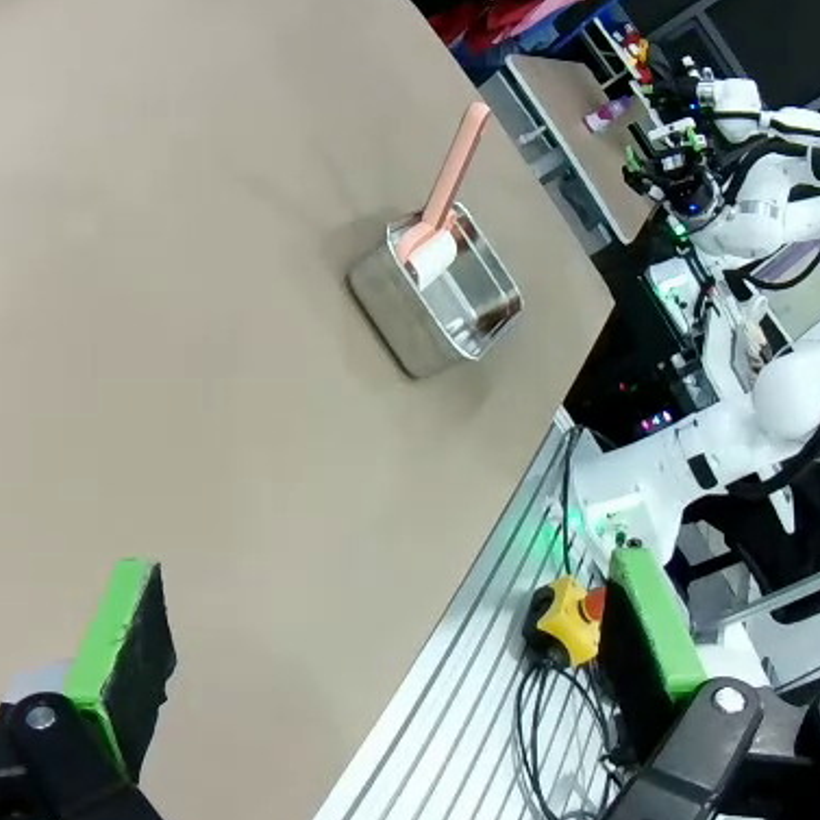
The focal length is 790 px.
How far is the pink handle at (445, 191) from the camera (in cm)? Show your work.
Actual size ≈ 13.3 cm
Endpoints: (413, 254), (489, 108)
Size in the image = √((489 − 413)² + (254 − 108)²) = 165 px
Distance from the camera = focal length × actual size ÷ size in the image = 790 × 13.3 ÷ 165 = 63.7 cm
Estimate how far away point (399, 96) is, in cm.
90.6
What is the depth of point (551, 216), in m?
1.128
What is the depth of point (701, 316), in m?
2.197
